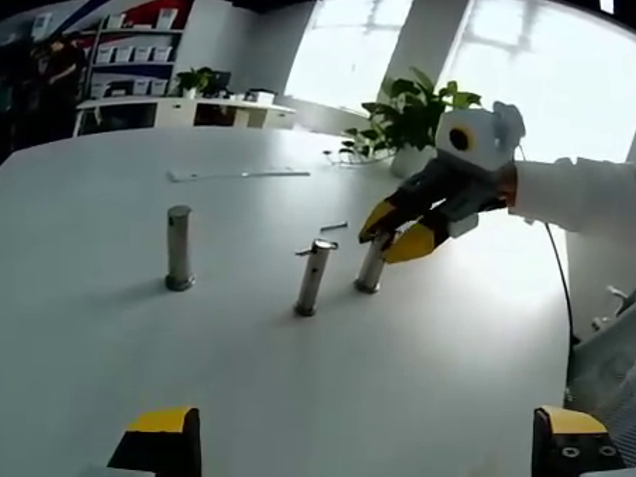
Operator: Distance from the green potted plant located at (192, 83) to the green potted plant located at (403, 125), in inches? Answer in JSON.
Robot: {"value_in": 111.7}
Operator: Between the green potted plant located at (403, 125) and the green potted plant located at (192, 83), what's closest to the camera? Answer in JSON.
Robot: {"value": "green potted plant located at (403, 125)"}
